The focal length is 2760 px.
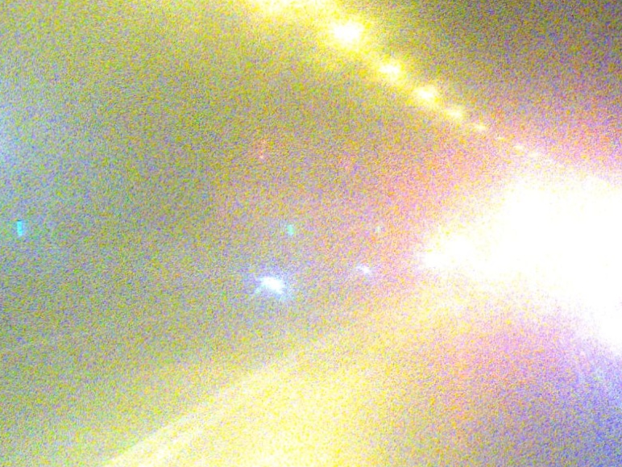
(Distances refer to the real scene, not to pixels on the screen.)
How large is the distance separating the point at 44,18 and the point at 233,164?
21523 millimetres

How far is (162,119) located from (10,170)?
69.1 ft

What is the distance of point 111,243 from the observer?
61.8m

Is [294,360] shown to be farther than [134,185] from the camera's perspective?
No

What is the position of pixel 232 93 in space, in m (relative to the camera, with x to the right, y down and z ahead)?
(-1.88, -3.34, 66.54)

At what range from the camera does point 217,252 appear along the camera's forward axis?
6549 cm

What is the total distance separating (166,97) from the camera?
218 ft

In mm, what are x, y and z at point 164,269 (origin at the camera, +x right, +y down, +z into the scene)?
(-3352, 832, 63379)

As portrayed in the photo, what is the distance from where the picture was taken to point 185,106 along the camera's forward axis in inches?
2617

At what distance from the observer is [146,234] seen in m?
63.1

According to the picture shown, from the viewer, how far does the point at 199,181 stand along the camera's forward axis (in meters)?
66.5

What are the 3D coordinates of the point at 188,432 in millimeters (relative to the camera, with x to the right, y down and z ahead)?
(-881, 1426, 19968)

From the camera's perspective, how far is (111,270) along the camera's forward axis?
61.9 m

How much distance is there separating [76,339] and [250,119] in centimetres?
3024

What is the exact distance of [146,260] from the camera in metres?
62.9

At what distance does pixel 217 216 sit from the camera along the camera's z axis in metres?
66.5

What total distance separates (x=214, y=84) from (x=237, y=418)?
45.0 metres

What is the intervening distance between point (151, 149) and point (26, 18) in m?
21.4

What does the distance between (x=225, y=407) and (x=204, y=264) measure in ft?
137
